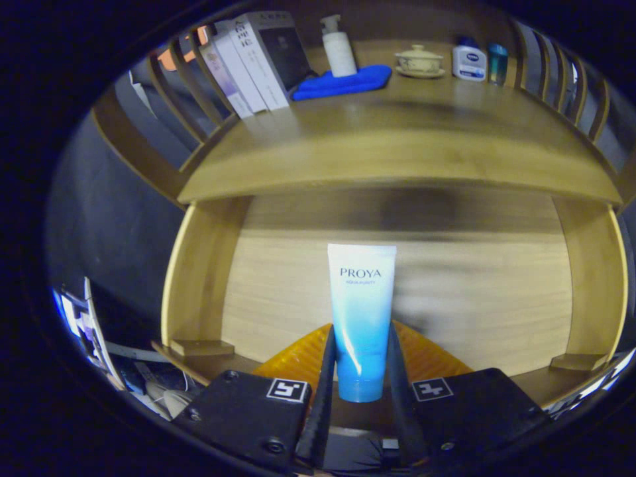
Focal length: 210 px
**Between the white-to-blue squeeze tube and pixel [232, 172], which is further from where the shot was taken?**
Pixel [232, 172]

